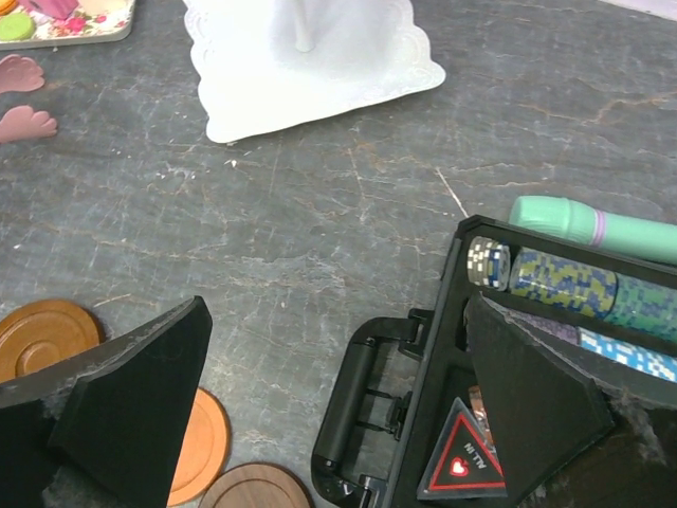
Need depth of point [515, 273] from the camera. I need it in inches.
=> 13.2
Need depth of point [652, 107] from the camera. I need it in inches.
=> 18.0
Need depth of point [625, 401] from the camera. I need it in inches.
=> 2.6
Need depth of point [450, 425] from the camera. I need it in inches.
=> 12.1
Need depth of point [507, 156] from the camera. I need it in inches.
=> 17.5
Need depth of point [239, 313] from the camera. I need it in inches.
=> 15.7
